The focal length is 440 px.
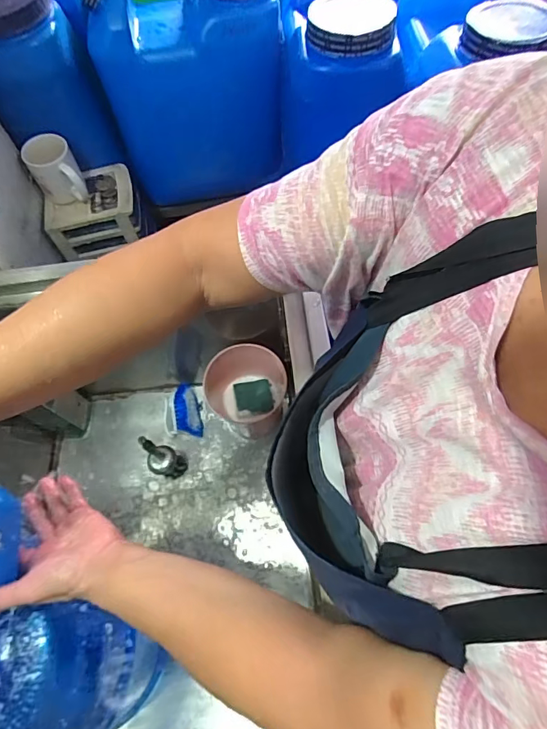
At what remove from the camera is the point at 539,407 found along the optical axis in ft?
0.676

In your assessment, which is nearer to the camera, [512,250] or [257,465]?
[512,250]

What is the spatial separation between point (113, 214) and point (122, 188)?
5.9cm

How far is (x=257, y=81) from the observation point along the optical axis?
762mm

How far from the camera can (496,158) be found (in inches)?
8.65

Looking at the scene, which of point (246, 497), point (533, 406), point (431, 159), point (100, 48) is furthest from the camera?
point (246, 497)

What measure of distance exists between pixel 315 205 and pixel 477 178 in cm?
9.3

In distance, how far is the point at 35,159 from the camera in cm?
73.9

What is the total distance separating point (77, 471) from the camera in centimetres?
92.4

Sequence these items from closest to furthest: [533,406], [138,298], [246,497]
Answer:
[533,406]
[138,298]
[246,497]

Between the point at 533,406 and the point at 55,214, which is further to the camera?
the point at 55,214

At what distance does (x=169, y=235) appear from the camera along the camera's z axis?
320 millimetres

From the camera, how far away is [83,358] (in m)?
0.300

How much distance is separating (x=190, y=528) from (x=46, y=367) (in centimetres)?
67.5

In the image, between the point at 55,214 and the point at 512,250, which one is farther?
the point at 55,214

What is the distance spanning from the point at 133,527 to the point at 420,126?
87.2cm

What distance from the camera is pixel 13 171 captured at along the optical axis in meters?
0.737

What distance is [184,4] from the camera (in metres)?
0.704

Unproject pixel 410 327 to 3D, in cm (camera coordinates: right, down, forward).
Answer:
(8.5, -2.4, 27.6)

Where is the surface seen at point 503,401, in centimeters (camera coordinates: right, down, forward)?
(10.7, 1.6, 21.0)

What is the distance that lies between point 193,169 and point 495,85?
2.536ft

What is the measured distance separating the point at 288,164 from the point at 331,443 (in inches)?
24.83

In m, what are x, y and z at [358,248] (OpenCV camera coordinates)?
(0.055, -0.075, 0.281)
